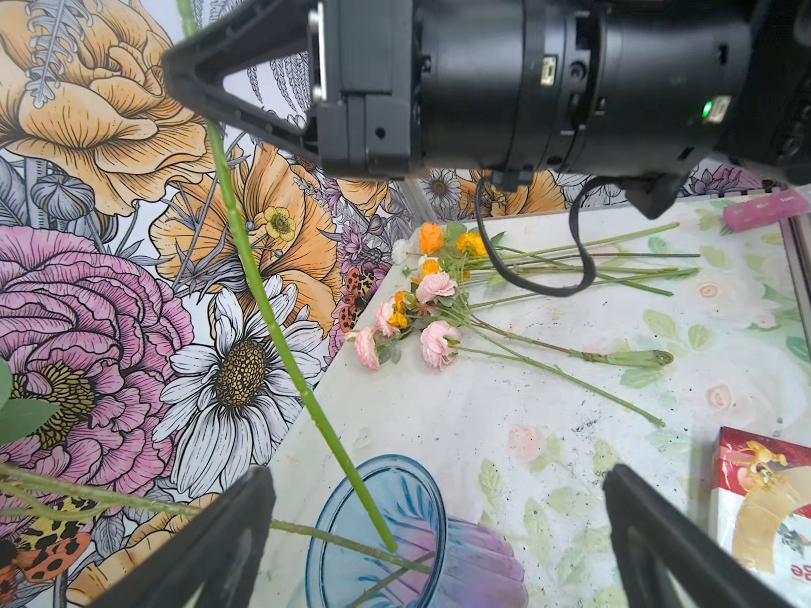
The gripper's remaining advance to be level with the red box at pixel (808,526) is 3.8 inches.
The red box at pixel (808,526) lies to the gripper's right.
